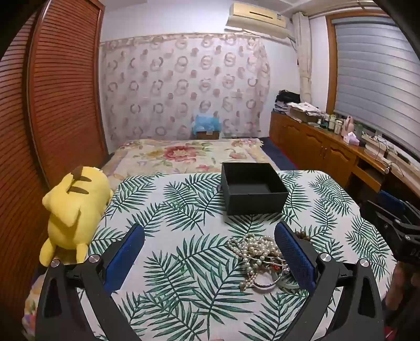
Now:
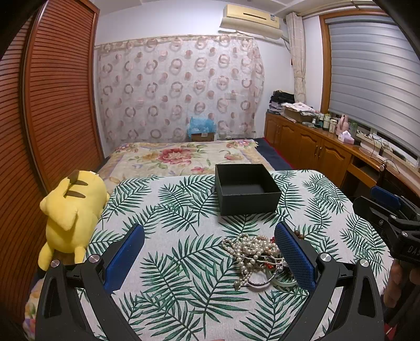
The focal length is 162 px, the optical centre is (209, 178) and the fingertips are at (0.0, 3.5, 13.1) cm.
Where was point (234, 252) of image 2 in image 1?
[240, 253]
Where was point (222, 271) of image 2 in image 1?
[227, 271]
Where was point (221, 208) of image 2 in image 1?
[228, 208]
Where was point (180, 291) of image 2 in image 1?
[184, 291]
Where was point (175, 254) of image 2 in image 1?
[179, 254]
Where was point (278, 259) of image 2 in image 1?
[284, 260]
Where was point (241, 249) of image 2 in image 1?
[248, 249]
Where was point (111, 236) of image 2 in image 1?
[114, 234]
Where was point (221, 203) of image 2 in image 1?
[228, 202]
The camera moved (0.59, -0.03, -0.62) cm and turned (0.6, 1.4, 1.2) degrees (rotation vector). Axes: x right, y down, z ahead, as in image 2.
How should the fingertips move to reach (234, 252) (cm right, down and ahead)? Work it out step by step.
Match in image 1: (240, 253)
Lens distortion: small
With the camera's turn undone = (240, 253) rotated by (-0.6, -1.4, -1.2) degrees = (238, 254)
Parallax in x = 238 - 234 = 4 px, too small to triangulate
Depth by eye ≈ 25.4 cm
Right of the camera ≈ 4.2 cm
Down from the camera ≈ 12.7 cm
Offset = (right, down, depth) - fingertips = (4.2, 12.7, 25.4) - (0.0, 3.5, 13.1) = (4.2, 9.2, 12.3) cm
Would the fingertips close on that exact spot? no
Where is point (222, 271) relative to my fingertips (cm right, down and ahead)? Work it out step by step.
Match in image 1: (227, 271)
Lens distortion: too large to triangulate
Depth by eye ≈ 22.6 cm
Right of the camera ≈ 2.0 cm
Down from the camera ≈ 14.7 cm
Offset = (right, down, depth) - fingertips = (2.0, 14.7, 22.6) - (0.0, 3.5, 13.1) = (2.0, 11.2, 9.5) cm
Would the fingertips close on that exact spot? no
